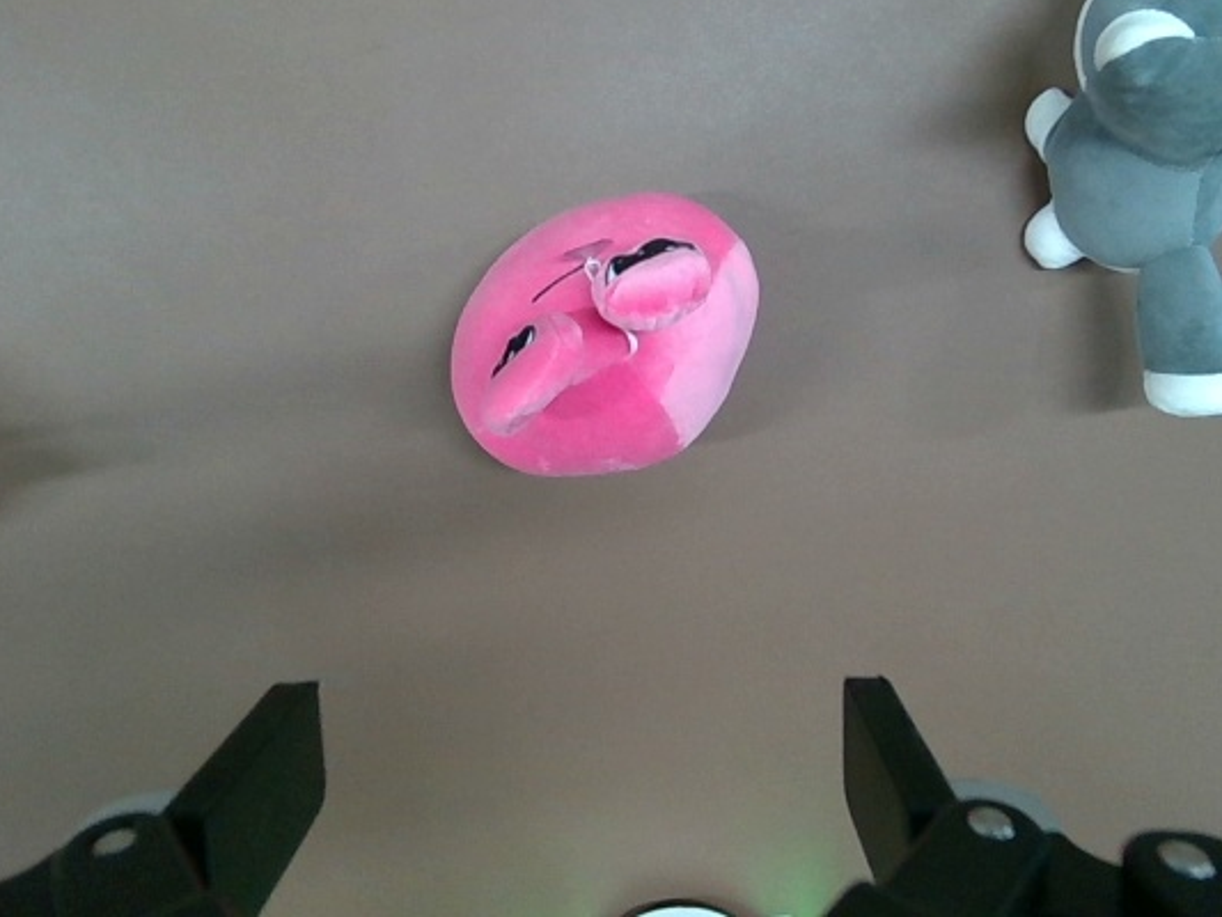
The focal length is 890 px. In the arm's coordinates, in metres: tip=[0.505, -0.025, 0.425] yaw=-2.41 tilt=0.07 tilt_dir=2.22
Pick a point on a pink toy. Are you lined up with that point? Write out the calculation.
Pink toy: pixel (604, 340)
Where the gripper would land: (619, 382)
Error right in the picture ~ -0.008 m
Error up in the picture ~ 0.023 m
Picture right, in the arm's axes = (cos(yaw), sin(yaw)) = (cos(-2.41), sin(-2.41)) = (-0.744, -0.668)
Picture up, in the arm's axes = (-sin(yaw), cos(yaw)) = (0.668, -0.744)
Move = error right * picture right + error up * picture up = -0.008 * (-0.744, -0.668) + 0.023 * (0.668, -0.744) = (0.021, -0.012) m
New position = tip + move = (0.505, -0.025) + (0.021, -0.012) = (0.526, -0.037) m
Length of the move = sqrt(0.021**2 + (-0.012)**2) = 0.024 m
Lined up (within 0.02 m)? 0.024 >= 0.02, so no
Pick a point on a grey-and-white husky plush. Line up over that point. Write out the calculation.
Grey-and-white husky plush: pixel (1177, 72)
Where the gripper would land: (619, 382)
Error right in the picture ~ 0.261 m
Error up in the picture ~ 0.146 m
Picture right, in the arm's axes = (cos(yaw), sin(yaw)) = (cos(-2.41), sin(-2.41)) = (-0.744, -0.668)
Picture up, in the arm's axes = (-sin(yaw), cos(yaw)) = (0.668, -0.744)
Move = error right * picture right + error up * picture up = 0.261 * (-0.744, -0.668) + 0.146 * (0.668, -0.744) = (-0.097, -0.283) m
New position = tip + move = (0.505, -0.025) + (-0.097, -0.283) = (0.408, -0.308) m
Length of the move = sqrt((-0.097)**2 + (-0.283)**2) = 0.299 m
Lined up before the move (within 0.02 m)? 0.299 >= 0.02, so no
